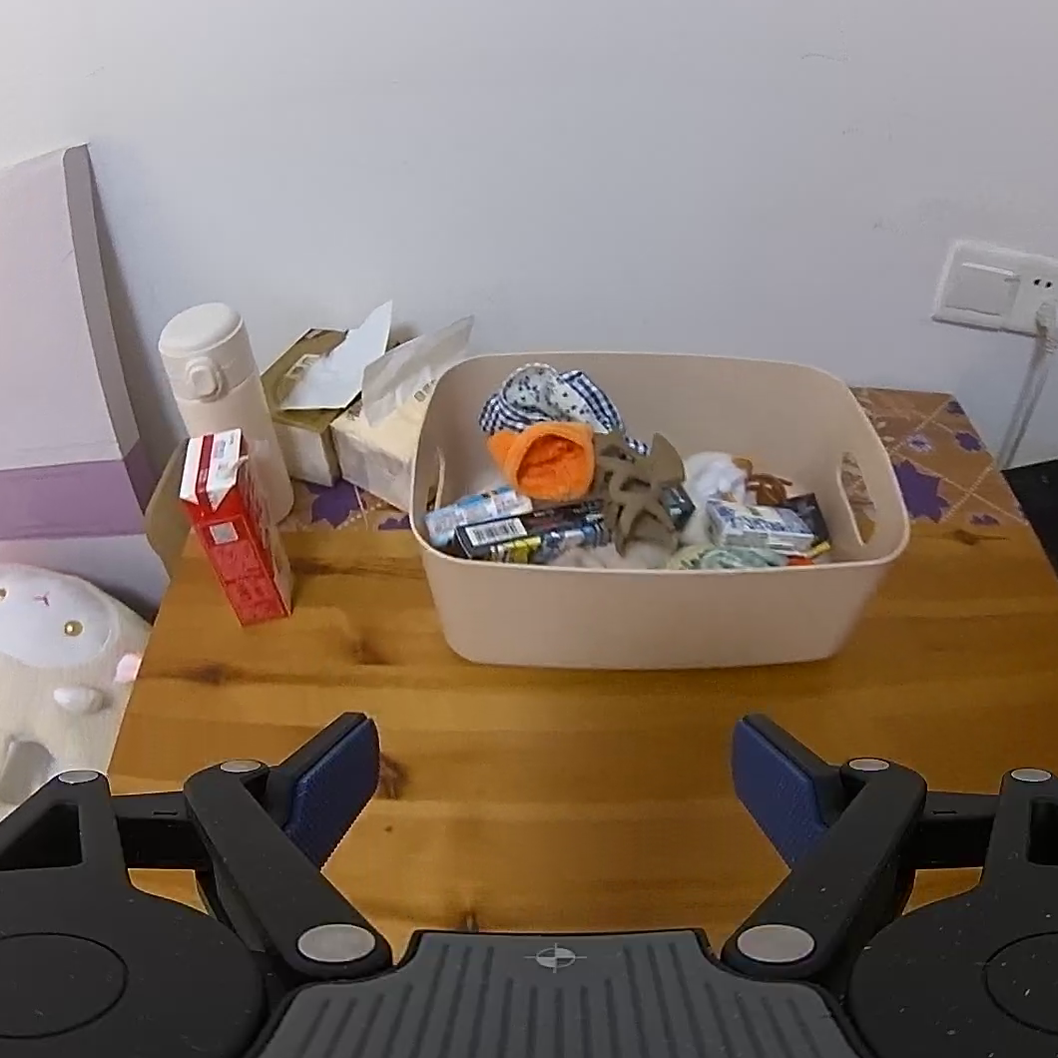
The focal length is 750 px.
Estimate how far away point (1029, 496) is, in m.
0.709
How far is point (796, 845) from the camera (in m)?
0.107
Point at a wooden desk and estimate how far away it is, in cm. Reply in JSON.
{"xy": [559, 694], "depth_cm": 46.6}
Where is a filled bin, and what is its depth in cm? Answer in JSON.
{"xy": [659, 615], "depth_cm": 40.9}
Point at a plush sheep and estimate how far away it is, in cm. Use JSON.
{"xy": [21, 634], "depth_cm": 52.7}
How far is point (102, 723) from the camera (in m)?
0.534
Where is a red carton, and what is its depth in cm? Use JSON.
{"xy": [237, 534], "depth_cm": 43.4}
